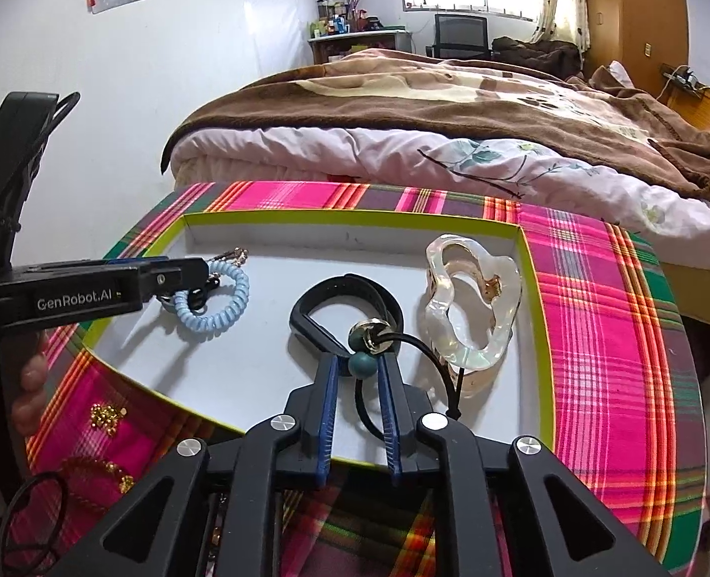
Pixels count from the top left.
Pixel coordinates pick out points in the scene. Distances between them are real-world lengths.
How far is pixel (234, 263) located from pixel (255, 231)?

Roughly 0.032m in a straight line.

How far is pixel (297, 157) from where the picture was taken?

About 0.575m.

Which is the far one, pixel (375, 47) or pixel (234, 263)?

Farther: pixel (375, 47)

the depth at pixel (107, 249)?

Depth: 1.032m.

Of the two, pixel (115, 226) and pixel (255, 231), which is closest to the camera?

Pixel (255, 231) is closer to the camera.

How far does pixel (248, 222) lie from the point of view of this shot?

It's roughly 0.234m from the lens.

